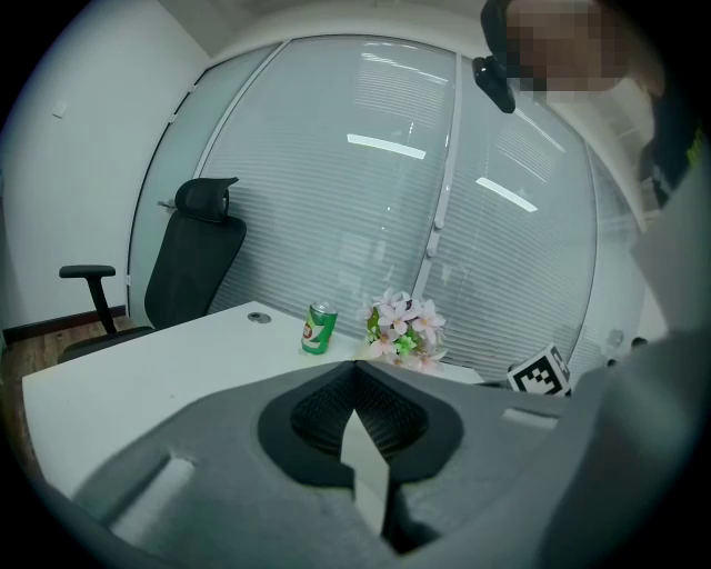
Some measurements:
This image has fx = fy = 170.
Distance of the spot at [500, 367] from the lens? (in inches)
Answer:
Somewhere near 21.5 in.
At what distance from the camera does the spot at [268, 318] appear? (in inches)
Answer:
17.8 in or so.
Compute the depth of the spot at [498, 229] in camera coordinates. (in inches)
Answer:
About 20.0 in.
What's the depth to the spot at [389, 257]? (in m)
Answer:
It's roughly 0.552 m from the lens.
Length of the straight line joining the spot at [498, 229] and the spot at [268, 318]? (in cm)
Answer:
85.4 cm or so.
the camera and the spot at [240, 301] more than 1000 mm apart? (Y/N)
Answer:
N
